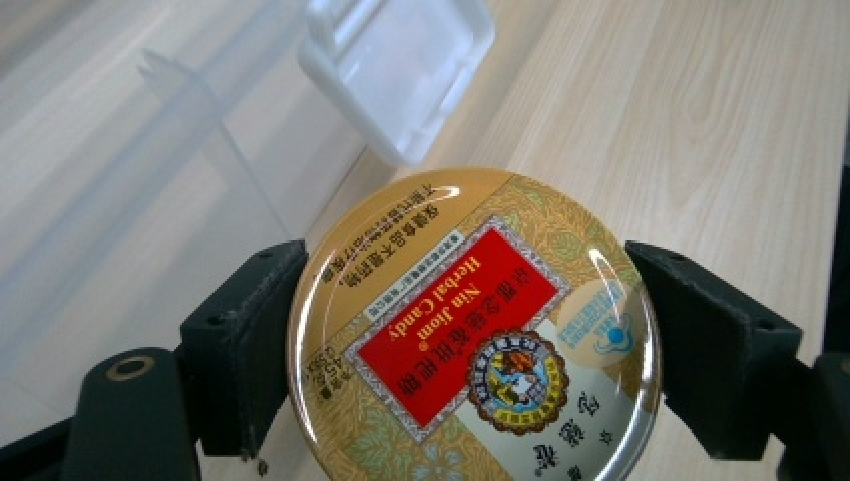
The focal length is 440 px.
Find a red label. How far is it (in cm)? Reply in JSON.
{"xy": [492, 289], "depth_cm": 7.9}
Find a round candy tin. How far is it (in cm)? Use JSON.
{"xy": [474, 345], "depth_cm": 7.6}
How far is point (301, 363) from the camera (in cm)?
7.5
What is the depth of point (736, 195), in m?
0.203
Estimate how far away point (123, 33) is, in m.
0.223
